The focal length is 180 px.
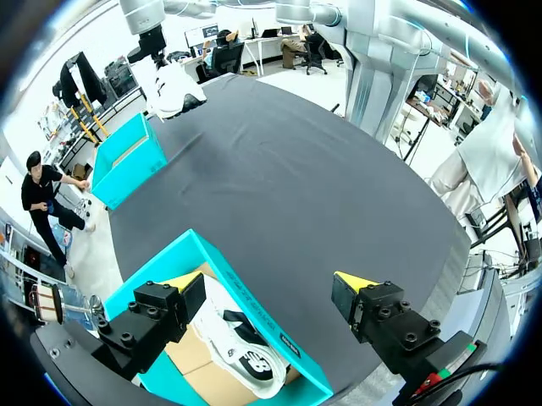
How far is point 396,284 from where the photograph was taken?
0.328 m

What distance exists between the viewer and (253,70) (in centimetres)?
284.8

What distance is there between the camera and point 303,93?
214.3 cm

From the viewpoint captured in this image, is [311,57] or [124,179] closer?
[124,179]

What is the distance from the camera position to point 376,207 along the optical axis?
43.1 cm

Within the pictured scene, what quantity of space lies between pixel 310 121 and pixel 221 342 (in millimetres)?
721

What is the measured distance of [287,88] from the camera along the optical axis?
2250mm

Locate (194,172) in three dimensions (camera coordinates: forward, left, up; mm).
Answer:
(536, 244, 111)

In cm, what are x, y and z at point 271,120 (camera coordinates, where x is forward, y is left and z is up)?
(63.6, -0.7, 33.7)

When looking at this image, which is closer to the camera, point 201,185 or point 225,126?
point 201,185

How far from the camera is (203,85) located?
942mm

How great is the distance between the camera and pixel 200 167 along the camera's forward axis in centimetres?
54.6

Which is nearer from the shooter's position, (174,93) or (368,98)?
(174,93)

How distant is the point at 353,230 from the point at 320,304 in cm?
19.5

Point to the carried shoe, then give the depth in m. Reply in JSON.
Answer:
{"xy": [174, 89], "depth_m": 0.262}

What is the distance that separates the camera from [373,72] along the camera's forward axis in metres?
0.543

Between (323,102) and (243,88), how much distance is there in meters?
1.608

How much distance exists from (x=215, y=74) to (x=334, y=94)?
1.762 m
